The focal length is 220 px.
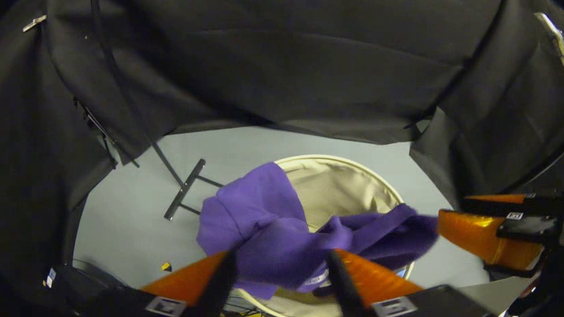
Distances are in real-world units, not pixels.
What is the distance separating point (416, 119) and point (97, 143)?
1572 millimetres

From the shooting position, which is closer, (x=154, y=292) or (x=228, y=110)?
(x=154, y=292)

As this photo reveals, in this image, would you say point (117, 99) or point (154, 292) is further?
point (117, 99)

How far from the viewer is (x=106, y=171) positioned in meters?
0.89

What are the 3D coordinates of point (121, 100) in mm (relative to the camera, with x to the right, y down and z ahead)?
(-632, -253, 666)

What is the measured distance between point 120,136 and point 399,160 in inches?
54.32

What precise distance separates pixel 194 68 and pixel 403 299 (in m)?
0.78

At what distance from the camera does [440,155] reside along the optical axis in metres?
0.92

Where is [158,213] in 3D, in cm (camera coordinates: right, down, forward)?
(-53.5, 27.5, 81.5)

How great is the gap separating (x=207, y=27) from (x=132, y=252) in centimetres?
101.5

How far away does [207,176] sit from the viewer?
2.959 feet

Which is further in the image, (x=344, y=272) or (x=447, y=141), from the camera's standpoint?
(x=447, y=141)

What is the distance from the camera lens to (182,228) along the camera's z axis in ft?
2.59

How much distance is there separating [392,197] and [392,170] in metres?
0.65

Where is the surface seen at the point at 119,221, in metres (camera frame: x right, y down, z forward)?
(-0.754, 0.338, 0.772)

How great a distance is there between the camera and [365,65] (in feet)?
2.13

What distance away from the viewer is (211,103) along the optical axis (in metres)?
0.79

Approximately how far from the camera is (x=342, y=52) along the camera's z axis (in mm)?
603

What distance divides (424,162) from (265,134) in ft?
2.84

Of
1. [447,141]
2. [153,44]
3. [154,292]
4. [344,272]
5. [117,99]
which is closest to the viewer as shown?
[154,292]

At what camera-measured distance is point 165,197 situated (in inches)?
33.74

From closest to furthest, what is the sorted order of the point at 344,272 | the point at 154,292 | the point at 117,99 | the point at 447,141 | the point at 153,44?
the point at 154,292, the point at 344,272, the point at 153,44, the point at 117,99, the point at 447,141

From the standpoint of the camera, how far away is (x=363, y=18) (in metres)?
0.48
